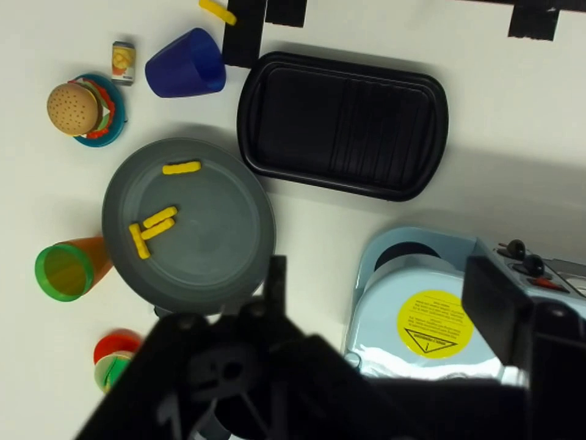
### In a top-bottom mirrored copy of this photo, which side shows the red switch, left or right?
Right.

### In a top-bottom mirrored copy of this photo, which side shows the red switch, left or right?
Right.

